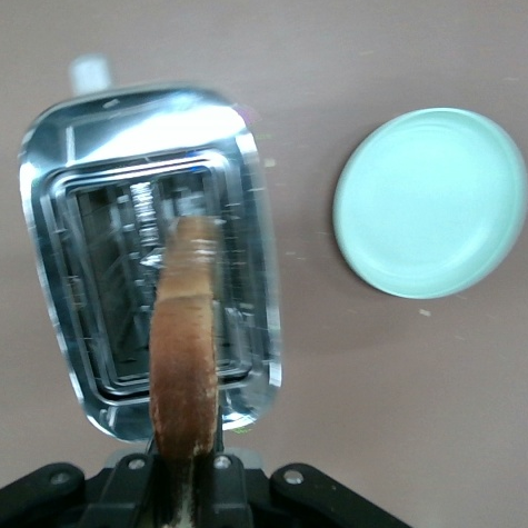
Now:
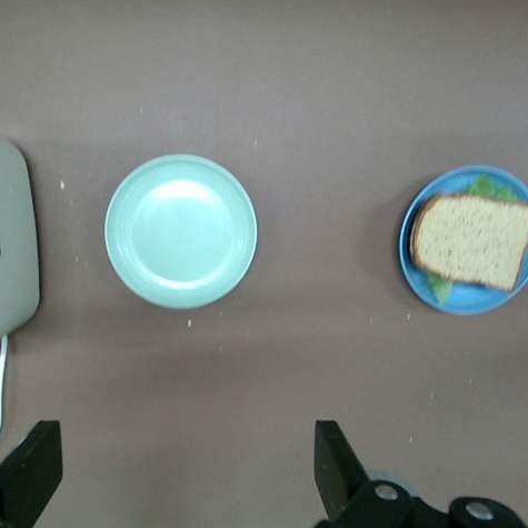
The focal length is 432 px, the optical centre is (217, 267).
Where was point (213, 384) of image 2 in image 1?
[452, 378]
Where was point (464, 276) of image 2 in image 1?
out of view
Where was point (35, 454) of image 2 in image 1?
on the gripper
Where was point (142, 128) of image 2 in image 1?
[367, 76]
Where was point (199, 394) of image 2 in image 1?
[435, 391]
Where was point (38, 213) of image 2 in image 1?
hidden
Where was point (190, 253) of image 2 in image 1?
[431, 230]
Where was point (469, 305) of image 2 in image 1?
out of view
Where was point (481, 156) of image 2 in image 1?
out of view
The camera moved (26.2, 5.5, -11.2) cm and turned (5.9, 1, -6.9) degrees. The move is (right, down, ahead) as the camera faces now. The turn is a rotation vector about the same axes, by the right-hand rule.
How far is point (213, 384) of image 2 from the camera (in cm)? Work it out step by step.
Match in image 1: (452, 378)
Lens distortion: small
Without the rotation = (452, 378) rotated by (-5.9, -1, 6.9) degrees = (432, 454)
Shift in x = 432 - 213 = 219 px
Pixels from centre = 432 - 217 = 215 px
Depth = (focal length · move right - pixels from centre · move ahead) / shift = (432 · 26.2 - 215 · (-11.2)) / 219 = (11318.4 - (-2408)) / 219 = 13726.4 / 219 = 62.7 cm
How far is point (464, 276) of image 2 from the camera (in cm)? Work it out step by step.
Match in image 1: out of view, so can't triangulate
Estimated depth ≈ 57.0 cm
